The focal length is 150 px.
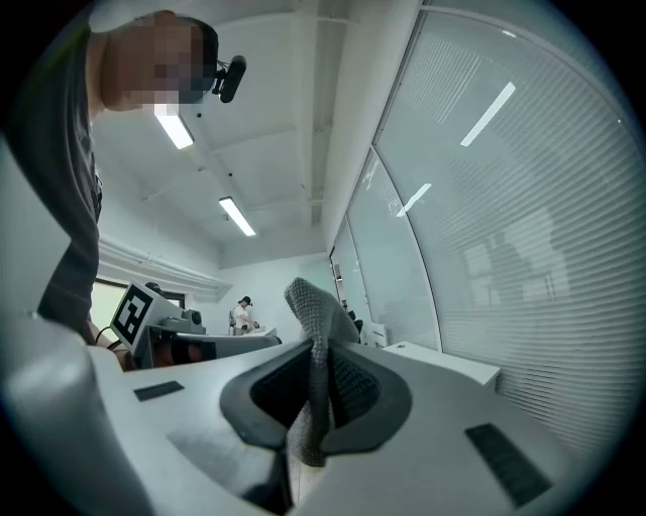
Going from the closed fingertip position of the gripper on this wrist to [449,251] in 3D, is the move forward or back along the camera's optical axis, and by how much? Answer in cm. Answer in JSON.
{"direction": "forward", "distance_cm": 51.7}

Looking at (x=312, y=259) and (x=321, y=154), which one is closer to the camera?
(x=321, y=154)

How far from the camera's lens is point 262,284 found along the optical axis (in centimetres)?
375.3

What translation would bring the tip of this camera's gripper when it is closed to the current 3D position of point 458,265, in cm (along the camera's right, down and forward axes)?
(65.5, -4.4, 47.2)

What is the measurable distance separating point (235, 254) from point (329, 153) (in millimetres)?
3417

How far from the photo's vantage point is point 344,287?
288.9cm

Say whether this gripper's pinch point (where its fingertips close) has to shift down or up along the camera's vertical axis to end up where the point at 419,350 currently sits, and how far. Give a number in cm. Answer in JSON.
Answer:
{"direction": "down", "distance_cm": 51.8}

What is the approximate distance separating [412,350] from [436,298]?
40.7 centimetres

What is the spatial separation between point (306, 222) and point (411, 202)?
134.35 inches

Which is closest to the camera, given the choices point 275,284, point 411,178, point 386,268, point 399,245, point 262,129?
point 411,178

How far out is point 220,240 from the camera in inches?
148.83

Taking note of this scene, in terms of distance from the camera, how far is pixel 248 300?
3401mm

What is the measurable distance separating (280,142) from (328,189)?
1.223 meters

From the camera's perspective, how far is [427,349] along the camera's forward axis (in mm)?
799

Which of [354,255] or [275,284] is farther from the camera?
[275,284]

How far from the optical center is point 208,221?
2899 millimetres

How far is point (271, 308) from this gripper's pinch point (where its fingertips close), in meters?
3.864

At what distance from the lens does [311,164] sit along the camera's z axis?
2.269 meters

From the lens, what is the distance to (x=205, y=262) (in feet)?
10.597

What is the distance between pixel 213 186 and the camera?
213.4cm

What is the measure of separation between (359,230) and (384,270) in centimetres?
63.3

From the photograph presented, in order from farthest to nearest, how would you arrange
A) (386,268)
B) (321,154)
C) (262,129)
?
(321,154)
(262,129)
(386,268)

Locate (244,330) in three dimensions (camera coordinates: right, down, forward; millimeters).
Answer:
(-1710, 1489, 3058)

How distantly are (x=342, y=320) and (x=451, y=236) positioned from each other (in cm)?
79.8

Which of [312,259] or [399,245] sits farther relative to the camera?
[312,259]

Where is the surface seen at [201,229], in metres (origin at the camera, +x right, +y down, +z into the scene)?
(-2.869, -0.825, 3.067)

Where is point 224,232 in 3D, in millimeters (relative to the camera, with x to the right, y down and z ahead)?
(-2467, -802, 3485)
